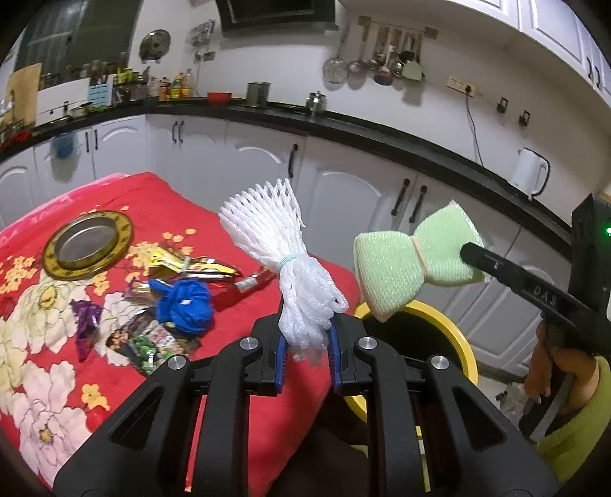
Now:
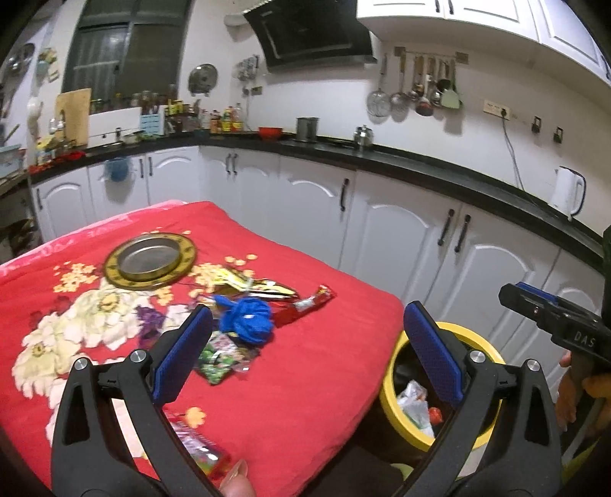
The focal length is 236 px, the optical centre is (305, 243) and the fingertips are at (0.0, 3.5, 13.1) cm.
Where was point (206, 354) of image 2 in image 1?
[144, 350]
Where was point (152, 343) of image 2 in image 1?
[89, 342]
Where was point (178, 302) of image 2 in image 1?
[115, 289]
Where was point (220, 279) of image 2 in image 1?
[155, 260]
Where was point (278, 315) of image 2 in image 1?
[219, 298]
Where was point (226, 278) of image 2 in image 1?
[161, 259]
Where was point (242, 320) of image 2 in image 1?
[179, 307]
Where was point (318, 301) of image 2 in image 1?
[262, 280]
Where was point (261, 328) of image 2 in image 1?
[199, 315]
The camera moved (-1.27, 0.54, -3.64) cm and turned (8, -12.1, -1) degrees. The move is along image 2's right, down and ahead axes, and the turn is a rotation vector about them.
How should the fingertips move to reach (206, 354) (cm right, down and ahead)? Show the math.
Same point in image 1: (144, 350)
Lens distortion: too large to triangulate
Depth ≈ 22.8 cm
Right of the camera ≈ -11.2 cm
Down from the camera ≈ 12.6 cm
From the fingertips = (right, down, depth) - fingertips = (-11.2, 12.6, 22.8) - (0.0, 3.5, 13.1) = (-11.2, 9.1, 9.7) cm
Would the fingertips close on that exact spot? no
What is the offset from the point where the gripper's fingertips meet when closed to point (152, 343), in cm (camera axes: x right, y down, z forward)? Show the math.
Same point in image 1: (89, 342)
Lens distortion: too large to triangulate
Depth ≈ 22.1 cm
Right of the camera ≈ -18.4 cm
Down from the camera ≈ 12.0 cm
From the fingertips = (right, down, depth) - fingertips = (-18.4, 12.0, 22.1) - (0.0, 3.5, 13.1) = (-18.4, 8.5, 9.0) cm
Would the fingertips close on that exact spot? no
